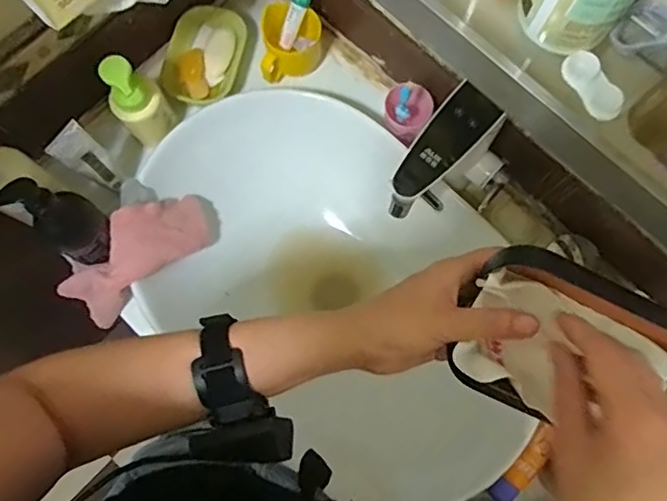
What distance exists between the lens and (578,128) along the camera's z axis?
0.469 m

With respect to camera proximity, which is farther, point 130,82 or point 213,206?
point 213,206

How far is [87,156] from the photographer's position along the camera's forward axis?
70.7 centimetres

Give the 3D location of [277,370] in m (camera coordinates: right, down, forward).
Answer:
(-0.038, 0.083, 0.399)

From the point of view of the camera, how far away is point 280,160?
81.1 cm

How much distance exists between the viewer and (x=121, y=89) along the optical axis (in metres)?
0.677

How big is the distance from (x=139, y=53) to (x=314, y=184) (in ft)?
1.014

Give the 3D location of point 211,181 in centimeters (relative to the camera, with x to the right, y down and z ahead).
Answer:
(-16.8, -9.6, 79.3)

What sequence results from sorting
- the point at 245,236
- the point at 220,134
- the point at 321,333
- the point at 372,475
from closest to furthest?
the point at 321,333 < the point at 372,475 < the point at 220,134 < the point at 245,236

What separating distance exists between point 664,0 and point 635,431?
32.3cm

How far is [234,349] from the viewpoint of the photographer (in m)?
0.403

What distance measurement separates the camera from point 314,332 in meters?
0.395

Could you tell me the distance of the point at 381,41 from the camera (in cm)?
79.0

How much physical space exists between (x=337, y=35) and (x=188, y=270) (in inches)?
16.19

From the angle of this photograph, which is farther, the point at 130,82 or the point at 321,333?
the point at 130,82

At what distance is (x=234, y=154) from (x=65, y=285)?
10.99 inches

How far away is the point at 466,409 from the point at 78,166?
0.561 meters

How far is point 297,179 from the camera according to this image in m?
0.833

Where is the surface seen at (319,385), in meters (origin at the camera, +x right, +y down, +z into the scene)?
(-0.018, 0.170, 0.725)

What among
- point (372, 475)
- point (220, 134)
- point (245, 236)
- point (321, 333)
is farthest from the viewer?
point (245, 236)

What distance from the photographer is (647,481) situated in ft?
0.908

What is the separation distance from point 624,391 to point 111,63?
24.27 inches
